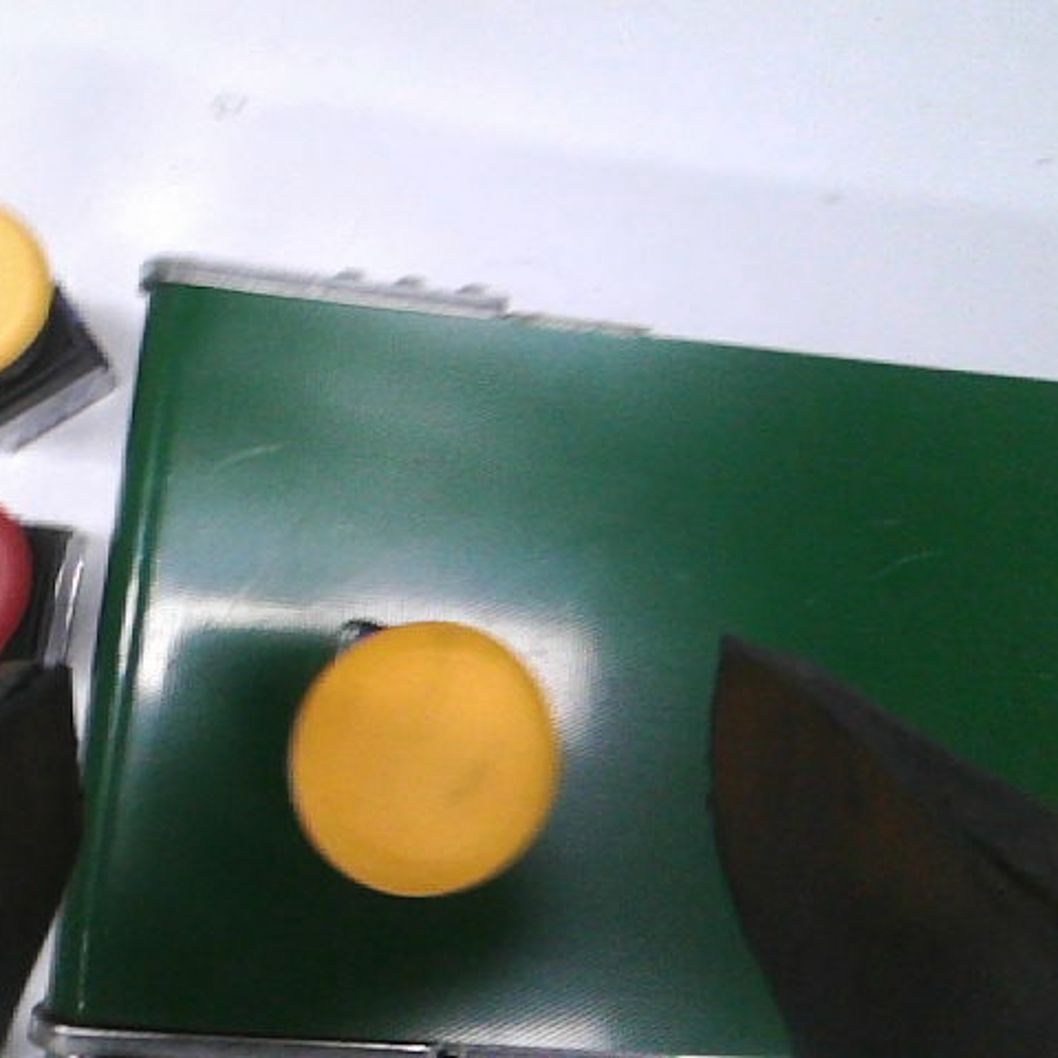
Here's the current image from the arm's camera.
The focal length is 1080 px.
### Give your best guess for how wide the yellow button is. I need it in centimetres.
~4.2 centimeters

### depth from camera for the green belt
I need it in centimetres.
~23.6 centimeters

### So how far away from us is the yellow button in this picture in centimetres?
~16.1 centimeters

